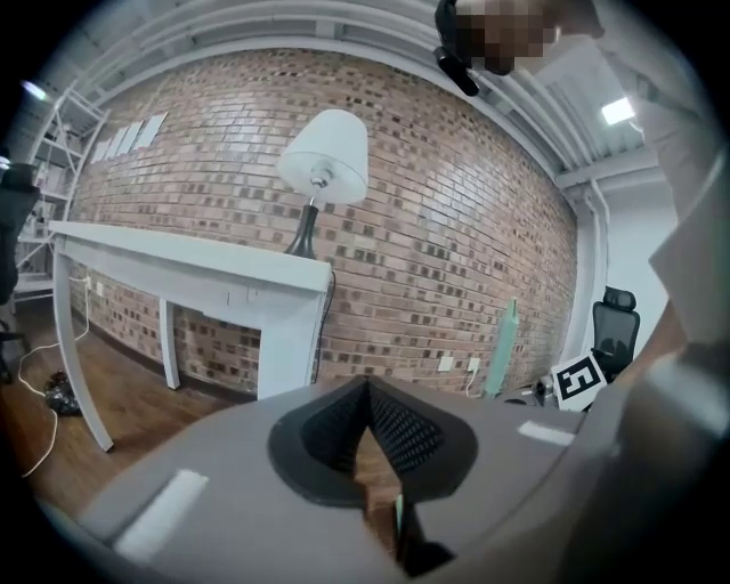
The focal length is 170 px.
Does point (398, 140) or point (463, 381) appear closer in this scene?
point (398, 140)

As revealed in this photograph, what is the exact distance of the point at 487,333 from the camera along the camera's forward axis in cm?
99.3

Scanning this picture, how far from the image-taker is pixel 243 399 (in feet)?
2.27

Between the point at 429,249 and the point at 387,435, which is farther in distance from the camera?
the point at 429,249

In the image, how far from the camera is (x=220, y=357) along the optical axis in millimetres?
664

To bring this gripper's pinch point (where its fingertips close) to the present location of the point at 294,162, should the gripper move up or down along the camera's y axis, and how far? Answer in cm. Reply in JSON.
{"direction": "up", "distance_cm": 30.8}

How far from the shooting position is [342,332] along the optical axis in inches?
30.81

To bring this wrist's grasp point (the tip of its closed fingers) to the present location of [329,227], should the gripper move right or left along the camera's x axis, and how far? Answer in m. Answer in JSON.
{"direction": "left", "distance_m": 0.165}

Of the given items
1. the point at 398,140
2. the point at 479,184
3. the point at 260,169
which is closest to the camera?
the point at 260,169

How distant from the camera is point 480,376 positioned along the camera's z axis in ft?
3.36

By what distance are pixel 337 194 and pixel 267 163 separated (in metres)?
0.60

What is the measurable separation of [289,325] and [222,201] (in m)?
0.86

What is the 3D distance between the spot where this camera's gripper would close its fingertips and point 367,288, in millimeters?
683

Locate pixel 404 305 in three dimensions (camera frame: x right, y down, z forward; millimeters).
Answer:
(198, 67, 837)

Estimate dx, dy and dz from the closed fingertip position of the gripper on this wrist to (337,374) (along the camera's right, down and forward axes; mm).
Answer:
(-143, 358, 685)

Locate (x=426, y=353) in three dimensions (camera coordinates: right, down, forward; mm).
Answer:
(341, 341, 892)

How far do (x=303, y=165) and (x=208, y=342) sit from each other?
2.894 feet

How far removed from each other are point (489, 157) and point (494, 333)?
1.28m

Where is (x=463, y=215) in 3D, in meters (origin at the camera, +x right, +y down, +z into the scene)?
(0.577, -0.447, 0.871)

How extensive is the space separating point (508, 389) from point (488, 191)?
5.374 feet

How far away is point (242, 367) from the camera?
2.268 ft

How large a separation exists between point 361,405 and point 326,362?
0.76 meters

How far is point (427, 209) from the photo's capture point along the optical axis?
0.82m

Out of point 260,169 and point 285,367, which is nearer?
point 285,367

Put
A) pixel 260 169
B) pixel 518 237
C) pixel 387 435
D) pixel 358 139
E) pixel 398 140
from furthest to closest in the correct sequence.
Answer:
pixel 518 237 → pixel 398 140 → pixel 260 169 → pixel 358 139 → pixel 387 435

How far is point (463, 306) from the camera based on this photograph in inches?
36.27

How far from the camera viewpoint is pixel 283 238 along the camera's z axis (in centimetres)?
69.1
